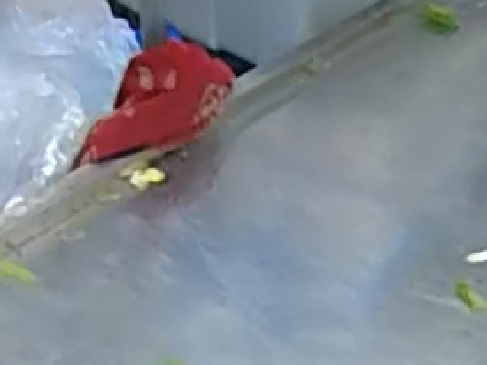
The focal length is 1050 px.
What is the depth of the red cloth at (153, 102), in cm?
78.5
